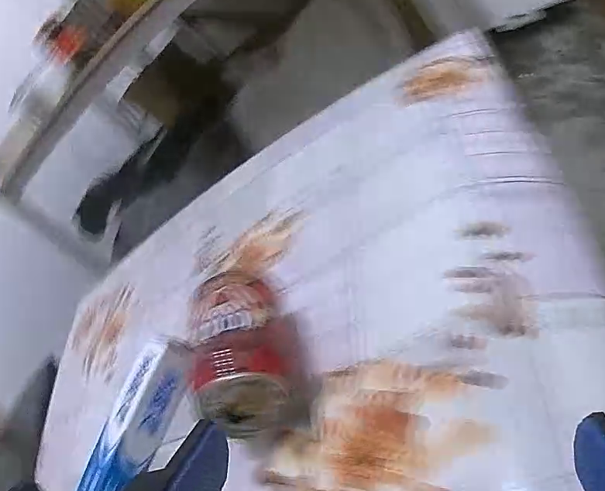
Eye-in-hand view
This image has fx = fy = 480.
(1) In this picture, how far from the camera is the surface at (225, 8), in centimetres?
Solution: The camera is 163.7 centimetres from the surface at (225, 8).
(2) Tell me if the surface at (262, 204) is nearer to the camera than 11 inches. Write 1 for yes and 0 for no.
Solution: 0
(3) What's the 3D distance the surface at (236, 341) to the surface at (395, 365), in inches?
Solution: approx 3.5 inches
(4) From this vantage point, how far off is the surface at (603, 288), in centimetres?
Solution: Approximately 21.5 centimetres.
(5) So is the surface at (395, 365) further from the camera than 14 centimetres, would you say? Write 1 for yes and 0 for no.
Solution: 1
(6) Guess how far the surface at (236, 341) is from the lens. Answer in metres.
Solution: About 0.263 metres from the camera.
